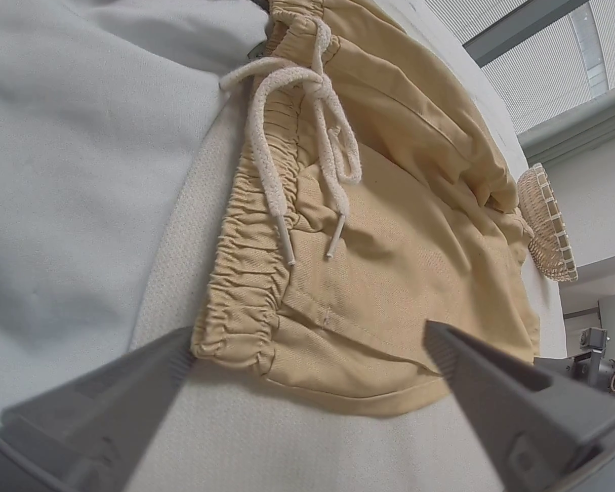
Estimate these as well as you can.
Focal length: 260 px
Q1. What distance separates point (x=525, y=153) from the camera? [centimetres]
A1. 133.4

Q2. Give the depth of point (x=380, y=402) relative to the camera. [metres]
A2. 0.135

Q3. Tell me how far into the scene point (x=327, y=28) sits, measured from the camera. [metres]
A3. 0.101

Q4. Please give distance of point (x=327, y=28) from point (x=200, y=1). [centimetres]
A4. 6.7

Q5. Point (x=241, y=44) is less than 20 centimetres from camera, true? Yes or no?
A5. yes

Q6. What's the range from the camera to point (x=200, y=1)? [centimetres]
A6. 8.8

